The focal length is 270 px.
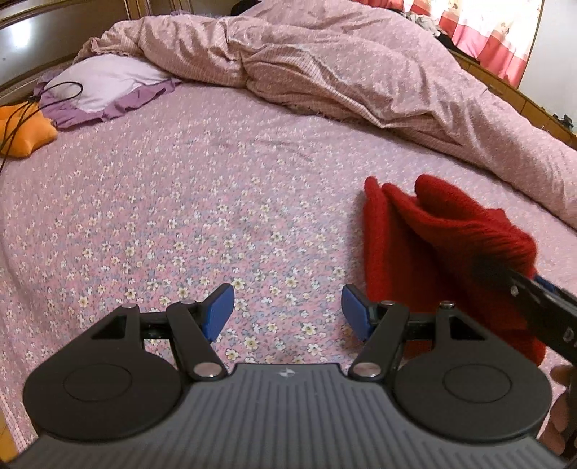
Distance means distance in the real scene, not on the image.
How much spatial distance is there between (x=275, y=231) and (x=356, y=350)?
144 millimetres

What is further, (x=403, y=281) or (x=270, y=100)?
(x=270, y=100)

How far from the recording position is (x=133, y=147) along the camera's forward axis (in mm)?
344

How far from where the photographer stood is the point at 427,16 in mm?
1598

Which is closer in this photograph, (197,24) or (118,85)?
(118,85)

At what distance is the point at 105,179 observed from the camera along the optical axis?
285 millimetres

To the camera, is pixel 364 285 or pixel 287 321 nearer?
pixel 287 321

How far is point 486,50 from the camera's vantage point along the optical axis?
1.518m

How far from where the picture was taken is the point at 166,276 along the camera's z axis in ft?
0.709

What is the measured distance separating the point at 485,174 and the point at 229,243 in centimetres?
61.6

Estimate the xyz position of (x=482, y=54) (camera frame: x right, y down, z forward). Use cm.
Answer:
(173.3, -153.5, 156.3)

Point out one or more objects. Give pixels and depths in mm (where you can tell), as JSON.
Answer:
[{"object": "black cord", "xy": [65, 88]}, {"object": "pink quilt", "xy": [324, 65], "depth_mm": 486}, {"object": "bed", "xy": [180, 201], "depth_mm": 287}, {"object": "lilac pillow", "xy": [105, 86], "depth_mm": 438}]

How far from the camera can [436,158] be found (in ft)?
1.665

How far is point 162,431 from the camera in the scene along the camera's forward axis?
0.122ft

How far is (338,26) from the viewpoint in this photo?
77.4 cm

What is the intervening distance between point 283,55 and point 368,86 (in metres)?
0.188

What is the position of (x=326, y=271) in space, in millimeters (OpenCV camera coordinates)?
(36, 43, 255)

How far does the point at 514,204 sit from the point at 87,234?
0.778 meters
